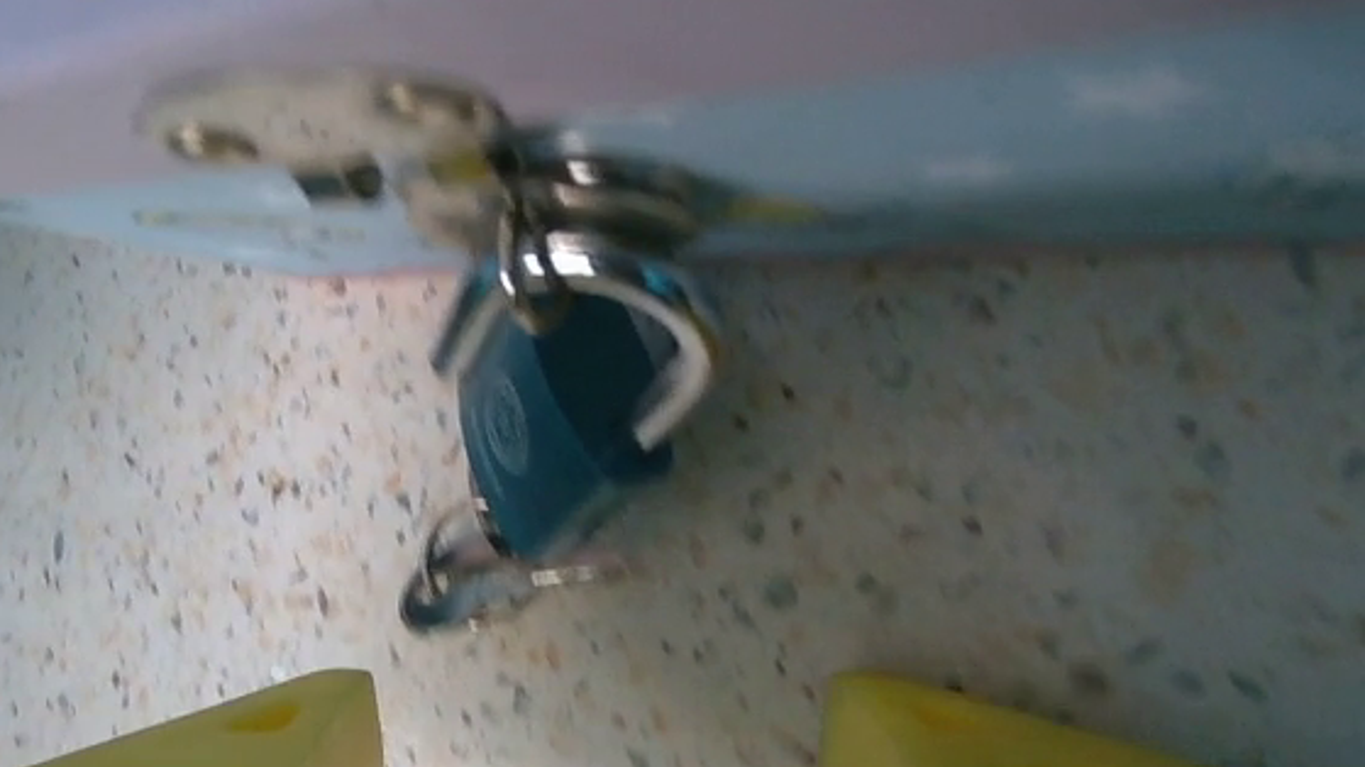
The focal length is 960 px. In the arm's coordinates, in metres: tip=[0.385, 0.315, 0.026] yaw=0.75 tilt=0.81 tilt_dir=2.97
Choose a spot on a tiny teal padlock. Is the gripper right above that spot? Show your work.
Tiny teal padlock: pixel (575, 404)
Going straight down, the gripper lands at: (672, 695)
Gap right in the image: about 0.005 m (measured in the arm's xy plane; from this camera angle, the point appears left of the landing spot)
Gap up in the image: about 0.030 m
Image right, in the arm's axes = (cos(yaw), sin(yaw)) = (cos(0.75), sin(0.75)) = (0.732, 0.682)
Image up, in the arm's axes = (-sin(yaw), cos(yaw)) = (-0.682, 0.732)
Move = gap right * image right + gap up * image up = 0.005 * (0.732, 0.682) + 0.030 * (-0.682, 0.732) = (-0.017, 0.025) m
New position = tip + move = (0.385, 0.315) + (-0.017, 0.025) = (0.368, 0.340) m
Length of the move = sqrt((-0.017)^2 + 0.025^2) = 0.030 m
Lined up (within 0.02 m)? 0.030 >= 0.02, so no
